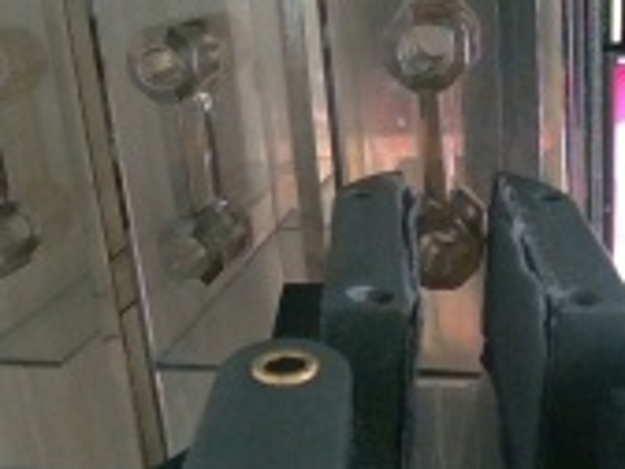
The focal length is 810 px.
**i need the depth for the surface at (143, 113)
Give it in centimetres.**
The surface at (143, 113) sits about 9.4 cm away.

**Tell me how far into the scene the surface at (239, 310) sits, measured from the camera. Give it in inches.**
It's 4.1 in away.

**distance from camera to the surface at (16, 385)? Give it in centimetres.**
The surface at (16, 385) sits about 12.1 cm away.

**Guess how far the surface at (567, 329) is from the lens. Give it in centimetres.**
I'd estimate 7.3 cm.

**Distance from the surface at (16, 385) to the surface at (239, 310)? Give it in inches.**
Roughly 1.5 in in a straight line.

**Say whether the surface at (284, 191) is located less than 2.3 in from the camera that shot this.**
No.

